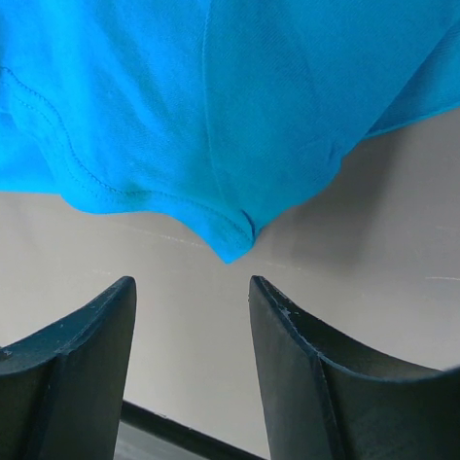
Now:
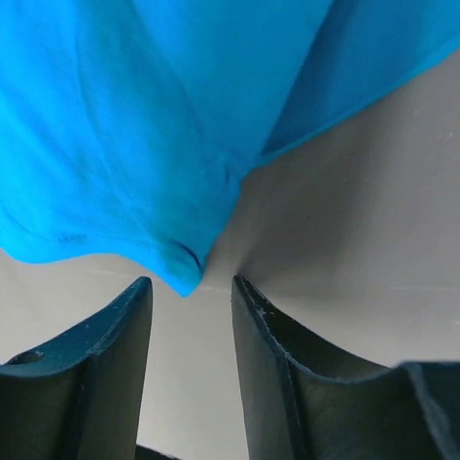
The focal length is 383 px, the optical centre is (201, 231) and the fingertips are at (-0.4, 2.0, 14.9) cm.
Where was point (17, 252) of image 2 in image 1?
[76, 200]
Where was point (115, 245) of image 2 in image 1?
[177, 206]
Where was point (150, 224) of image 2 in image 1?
[230, 188]
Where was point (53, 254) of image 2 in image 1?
[111, 206]
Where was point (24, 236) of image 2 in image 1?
[91, 185]
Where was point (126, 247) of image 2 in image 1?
[187, 210]
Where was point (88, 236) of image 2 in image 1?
[155, 193]
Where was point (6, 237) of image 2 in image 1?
[67, 184]
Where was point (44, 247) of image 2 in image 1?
[108, 198]
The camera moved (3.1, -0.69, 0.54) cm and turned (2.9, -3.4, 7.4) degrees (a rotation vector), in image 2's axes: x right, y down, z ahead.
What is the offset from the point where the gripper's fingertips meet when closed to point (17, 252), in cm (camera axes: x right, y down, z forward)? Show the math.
In image 1: (76, 200)
Lens distortion: small
Without the rotation = (76, 200) rotated by (-2.9, 3.4, -7.4) degrees = (99, 234)
Disparity in x = 99 − 17 = 82 px
Pixels from centre = 99 − 201 = -102 px
Depth = (focal length × move right − pixels from centre × move ahead) ÷ disparity = (383 × 3.1 − (-102) × 0.54) ÷ 82 = (1187.3 − (-55.08)) ÷ 82 = 1242.38 ÷ 82 = 15.2 cm
Right of the camera = (x − centre x) × depth ÷ focal length = (17 − 201) × 15.2 ÷ 383 = -7.3 cm
Down from the camera = (y − centre y) × depth ÷ focal length = (252 − 231) × 15.2 ÷ 383 = 0.8 cm
Offset = (right, down, depth) − fingertips = (-7.3, 0.8, 15.2) − (-0.4, 2.0, 14.9) = (-6.9, -1.2, 0.3) cm
Would the fingertips close on that exact spot? no
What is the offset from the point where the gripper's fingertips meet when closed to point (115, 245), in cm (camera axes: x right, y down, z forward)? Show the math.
In image 1: (177, 206)
Lens distortion: small
Without the rotation = (177, 206) rotated by (-2.9, 3.4, -7.4) degrees = (198, 227)
Disparity in x = 198 − 115 = 83 px
Pixels from centre = 198 − 201 = -3 px
Depth = (focal length × move right − pixels from centre × move ahead) ÷ disparity = (383 × 3.1 − (-3) × 0.54) ÷ 83 = (1187.3 − (-1.62)) ÷ 83 = 1188.92 ÷ 83 = 14.3 cm
Right of the camera = (x − centre x) × depth ÷ focal length = (115 − 201) × 14.3 ÷ 383 = -3.2 cm
Down from the camera = (y − centre y) × depth ÷ focal length = (245 − 231) × 14.3 ÷ 383 = 0.5 cm
Offset = (right, down, depth) − fingertips = (-3.2, 0.5, 14.3) − (-0.4, 2.0, 14.9) = (-2.8, -1.5, -0.6) cm
Would the fingertips close on that exact spot? maybe
